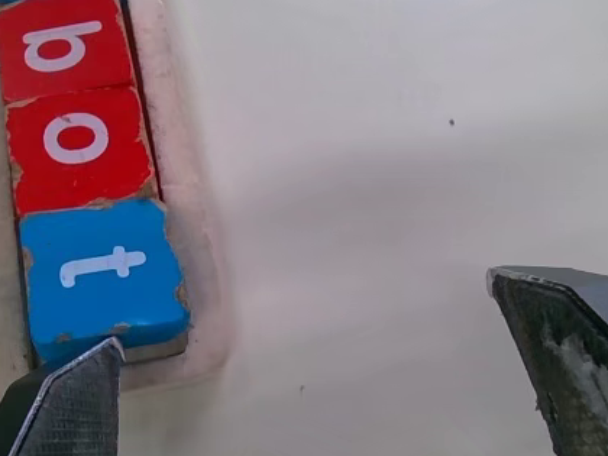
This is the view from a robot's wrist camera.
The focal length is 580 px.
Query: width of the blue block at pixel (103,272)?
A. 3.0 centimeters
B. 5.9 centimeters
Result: A
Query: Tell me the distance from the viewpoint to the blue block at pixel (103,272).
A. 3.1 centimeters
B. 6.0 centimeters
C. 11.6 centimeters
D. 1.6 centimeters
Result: C
